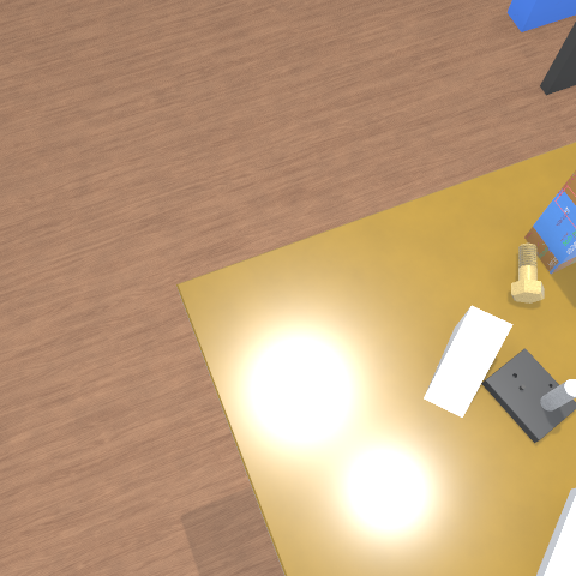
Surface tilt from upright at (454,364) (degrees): 53 deg
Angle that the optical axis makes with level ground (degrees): 67 deg
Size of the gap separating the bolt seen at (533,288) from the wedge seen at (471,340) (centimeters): 5.8 centimetres
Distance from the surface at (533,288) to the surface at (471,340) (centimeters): 10.4 centimetres
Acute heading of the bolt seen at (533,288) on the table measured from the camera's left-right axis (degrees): 82 deg
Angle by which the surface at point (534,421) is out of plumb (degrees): 89 deg
